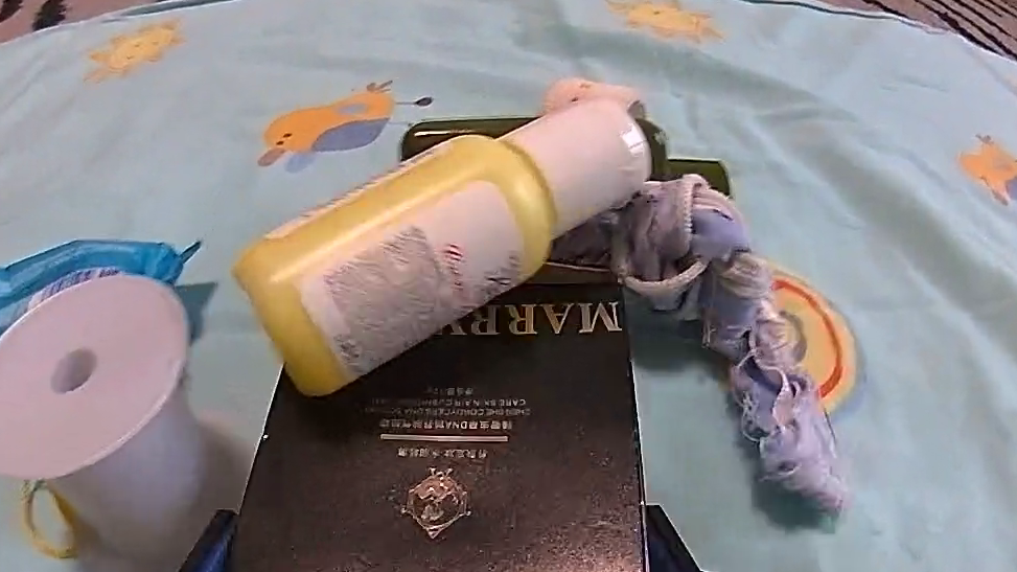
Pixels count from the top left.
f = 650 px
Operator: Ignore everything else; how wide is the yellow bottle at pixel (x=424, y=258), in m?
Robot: 0.029 m.
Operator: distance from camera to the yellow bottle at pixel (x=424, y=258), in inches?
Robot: 4.2 in.
